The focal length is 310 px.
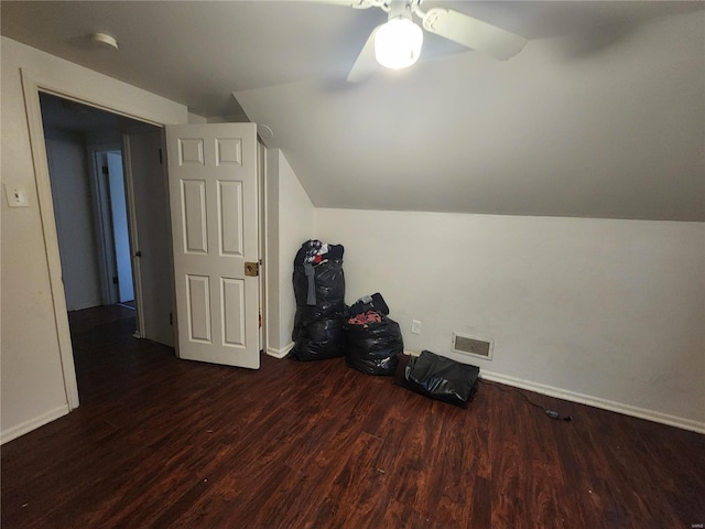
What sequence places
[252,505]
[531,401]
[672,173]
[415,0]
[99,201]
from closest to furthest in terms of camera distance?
[415,0] < [252,505] < [672,173] < [531,401] < [99,201]

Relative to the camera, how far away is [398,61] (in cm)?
107

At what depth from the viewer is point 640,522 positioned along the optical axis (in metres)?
1.42

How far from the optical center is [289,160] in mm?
2646

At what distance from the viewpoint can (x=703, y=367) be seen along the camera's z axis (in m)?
1.98

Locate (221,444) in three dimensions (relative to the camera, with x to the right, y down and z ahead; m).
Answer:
(-0.76, 1.04, 1.79)

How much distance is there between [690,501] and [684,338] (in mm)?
973

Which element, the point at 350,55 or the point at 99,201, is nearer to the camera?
the point at 350,55

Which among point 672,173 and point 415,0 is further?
point 672,173

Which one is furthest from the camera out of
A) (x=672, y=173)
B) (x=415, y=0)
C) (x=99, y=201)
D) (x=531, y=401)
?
(x=99, y=201)

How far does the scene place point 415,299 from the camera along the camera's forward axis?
9.18 ft

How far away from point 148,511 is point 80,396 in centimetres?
128

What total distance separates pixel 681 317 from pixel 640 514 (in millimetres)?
1260

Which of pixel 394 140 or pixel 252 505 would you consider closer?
pixel 252 505

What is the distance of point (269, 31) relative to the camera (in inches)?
58.2

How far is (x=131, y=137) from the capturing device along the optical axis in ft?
9.00

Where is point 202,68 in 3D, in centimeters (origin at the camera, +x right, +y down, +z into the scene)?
(-92, -120, 188)

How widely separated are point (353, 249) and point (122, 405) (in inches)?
83.8

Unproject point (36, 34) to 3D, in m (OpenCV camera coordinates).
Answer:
(-1.62, -1.18, 1.58)

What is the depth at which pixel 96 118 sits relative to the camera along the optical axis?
320 centimetres

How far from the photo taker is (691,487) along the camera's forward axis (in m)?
1.61

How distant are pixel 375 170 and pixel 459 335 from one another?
155cm

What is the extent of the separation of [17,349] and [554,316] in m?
3.49
